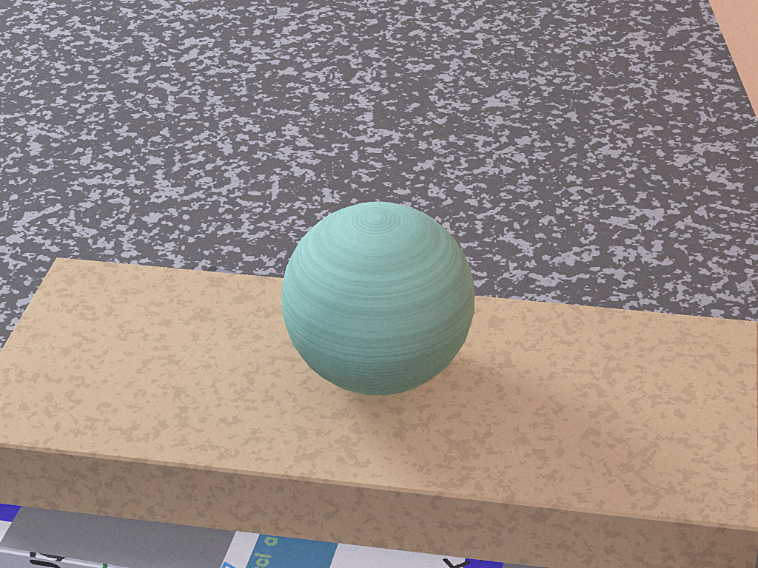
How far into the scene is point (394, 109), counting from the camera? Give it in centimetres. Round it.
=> about 78cm
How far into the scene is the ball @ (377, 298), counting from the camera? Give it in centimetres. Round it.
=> about 43cm
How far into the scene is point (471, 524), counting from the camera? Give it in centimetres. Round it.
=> about 44cm
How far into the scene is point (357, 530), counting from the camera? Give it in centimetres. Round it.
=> about 45cm
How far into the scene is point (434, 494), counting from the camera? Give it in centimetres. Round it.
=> about 43cm
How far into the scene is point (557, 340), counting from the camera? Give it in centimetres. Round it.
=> about 49cm
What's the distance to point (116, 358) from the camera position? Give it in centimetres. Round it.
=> about 48cm
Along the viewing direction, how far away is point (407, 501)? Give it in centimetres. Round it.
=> about 44cm
